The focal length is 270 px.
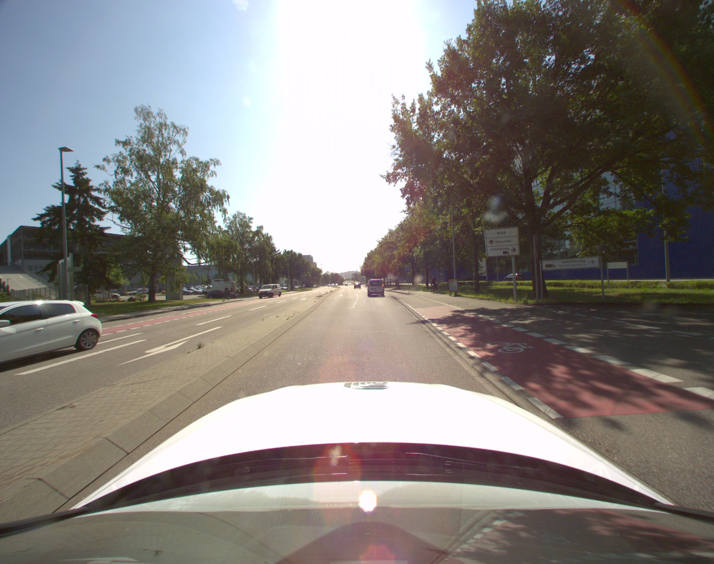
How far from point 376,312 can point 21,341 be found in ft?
35.5

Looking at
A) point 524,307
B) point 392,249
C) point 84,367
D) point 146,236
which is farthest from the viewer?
point 392,249

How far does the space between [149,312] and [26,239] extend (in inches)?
3955

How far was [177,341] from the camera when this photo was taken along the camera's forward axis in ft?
25.2

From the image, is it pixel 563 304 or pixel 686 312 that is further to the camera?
pixel 563 304

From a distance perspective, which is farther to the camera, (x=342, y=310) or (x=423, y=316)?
(x=342, y=310)

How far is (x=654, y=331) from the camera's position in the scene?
5.75 m

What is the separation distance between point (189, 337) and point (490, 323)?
30.7ft

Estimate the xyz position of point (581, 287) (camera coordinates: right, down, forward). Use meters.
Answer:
(18.49, 0.57, 22.55)

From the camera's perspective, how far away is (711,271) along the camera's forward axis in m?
25.0

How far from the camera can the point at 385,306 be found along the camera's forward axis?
16483 millimetres

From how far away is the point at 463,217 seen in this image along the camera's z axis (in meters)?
14.5

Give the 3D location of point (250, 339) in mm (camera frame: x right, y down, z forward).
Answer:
(-2693, 1409, 6453)

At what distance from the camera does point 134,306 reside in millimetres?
25787

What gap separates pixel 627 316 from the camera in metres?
7.59

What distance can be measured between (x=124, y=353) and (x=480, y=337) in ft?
28.9

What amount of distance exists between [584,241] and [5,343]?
25.9 metres

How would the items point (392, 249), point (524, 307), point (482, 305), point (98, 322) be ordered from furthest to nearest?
point (392, 249)
point (482, 305)
point (524, 307)
point (98, 322)

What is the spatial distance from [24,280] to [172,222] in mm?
70513

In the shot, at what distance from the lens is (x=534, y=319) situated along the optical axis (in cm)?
825

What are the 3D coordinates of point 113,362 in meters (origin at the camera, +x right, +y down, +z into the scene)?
(-5.34, 1.73, 5.74)

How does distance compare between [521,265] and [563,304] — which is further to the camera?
[521,265]

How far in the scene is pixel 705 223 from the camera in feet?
83.0
